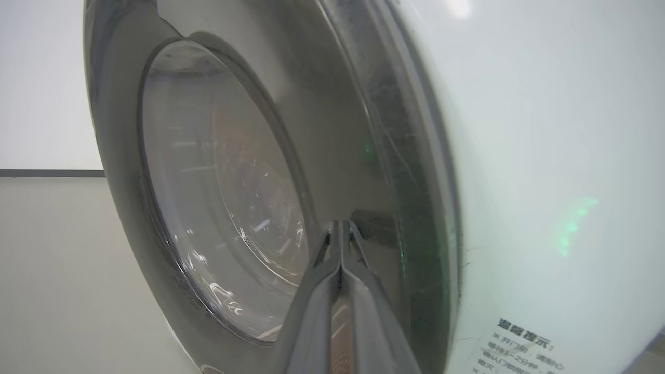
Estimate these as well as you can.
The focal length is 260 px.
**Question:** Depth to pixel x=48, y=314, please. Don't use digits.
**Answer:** Sixty-one centimetres

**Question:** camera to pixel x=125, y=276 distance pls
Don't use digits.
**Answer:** Seventy-six centimetres

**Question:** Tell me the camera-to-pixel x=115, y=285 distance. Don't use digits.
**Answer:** Seventy-two centimetres

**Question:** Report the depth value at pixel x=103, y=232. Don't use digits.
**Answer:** Eighty-seven centimetres

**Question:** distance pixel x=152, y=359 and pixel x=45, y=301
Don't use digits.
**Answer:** Thirty-eight centimetres

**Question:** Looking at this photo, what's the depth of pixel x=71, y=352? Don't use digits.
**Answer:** Fifty-four centimetres

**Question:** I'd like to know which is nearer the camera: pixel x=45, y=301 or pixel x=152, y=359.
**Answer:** Pixel x=152, y=359

